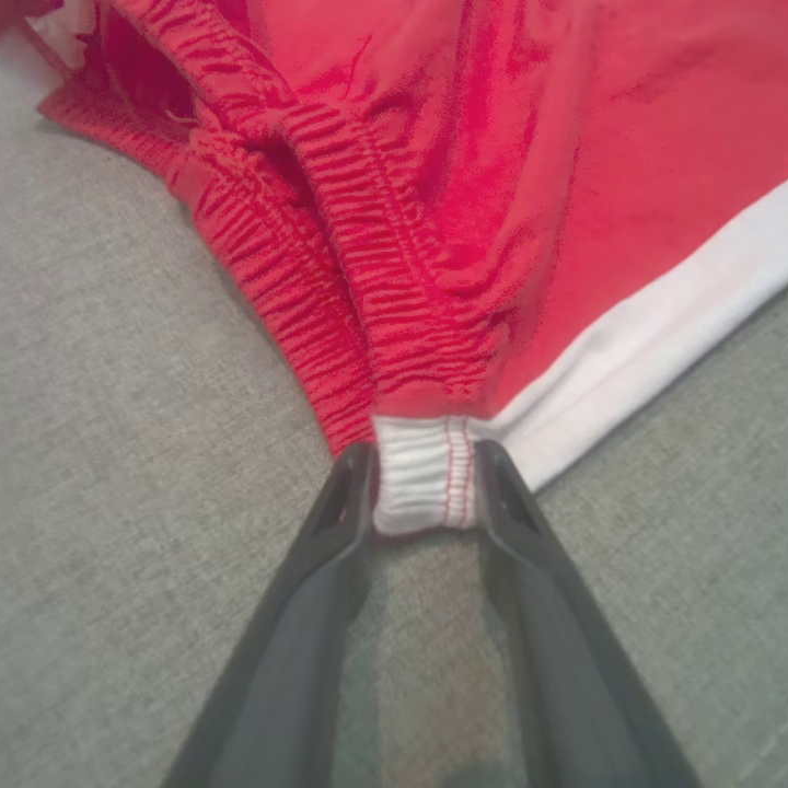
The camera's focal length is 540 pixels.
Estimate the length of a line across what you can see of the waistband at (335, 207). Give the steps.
Real span ≈ 4.7 cm
Endpoints: (237, 288), (405, 151)
Span in pixels = √((405 − 237)² + (288 − 151)²) = 217 px
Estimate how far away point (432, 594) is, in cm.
9.9
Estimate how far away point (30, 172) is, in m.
0.150
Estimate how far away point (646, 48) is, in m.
0.162
